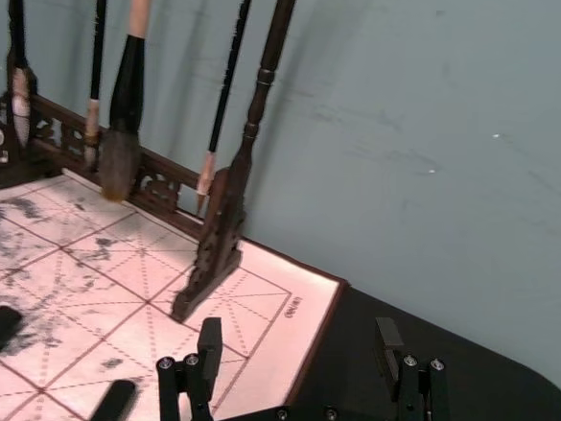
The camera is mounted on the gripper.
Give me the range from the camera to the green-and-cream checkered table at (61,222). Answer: I don't see a green-and-cream checkered table.
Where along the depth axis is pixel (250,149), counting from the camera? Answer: Approx. 11.2 in
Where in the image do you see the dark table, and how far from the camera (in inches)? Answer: (476,383), 13.4 in
